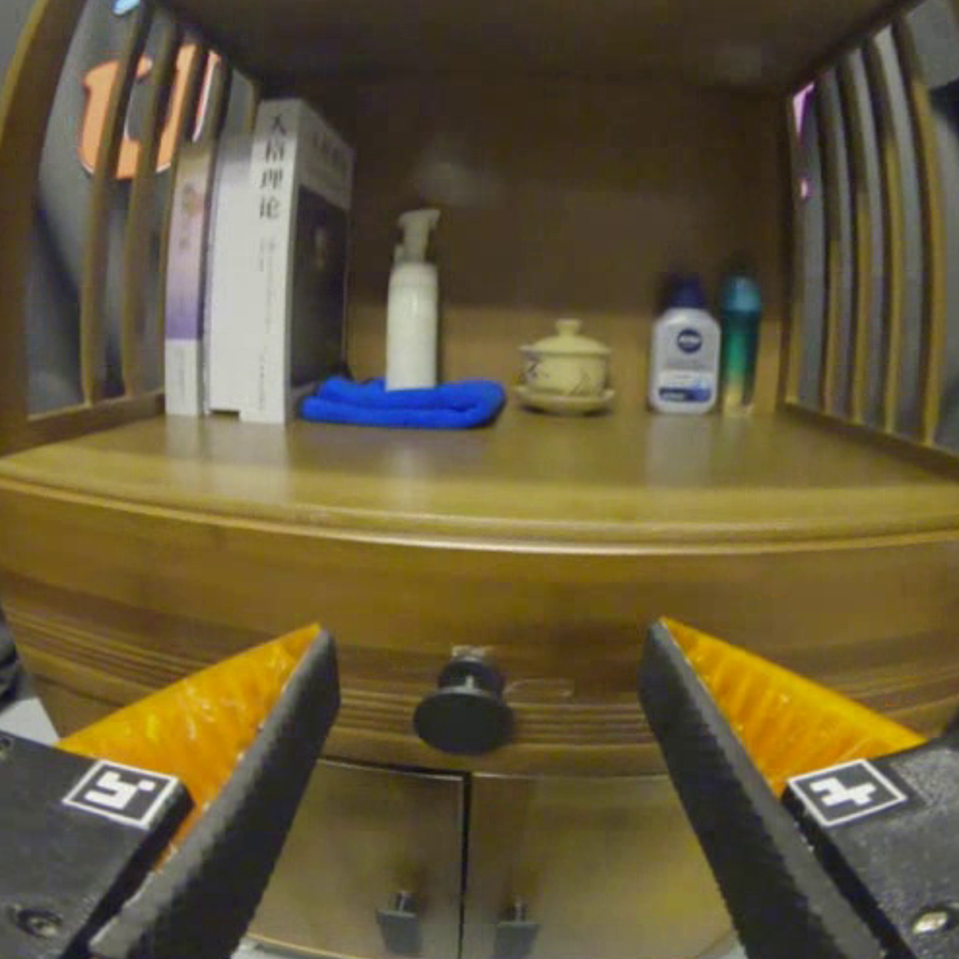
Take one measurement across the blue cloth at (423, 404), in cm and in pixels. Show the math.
Real size ≈ 16.2 cm
Opposite edges: (303, 401), (501, 406)
Apparent size = √((501 - 303)² + (406 - 401)²) = 198 px
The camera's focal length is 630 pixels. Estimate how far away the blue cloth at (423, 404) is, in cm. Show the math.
Depth = focal length · real size / apparent size = 630 · 16.2 / 198 = 51.5 cm
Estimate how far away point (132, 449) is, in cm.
32.9
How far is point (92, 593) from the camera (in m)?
0.24
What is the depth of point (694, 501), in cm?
27.3
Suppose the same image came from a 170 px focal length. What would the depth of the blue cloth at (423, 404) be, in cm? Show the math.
Depth = focal length · real size / apparent size = 170 · 16.2 / 198 = 13.9 cm
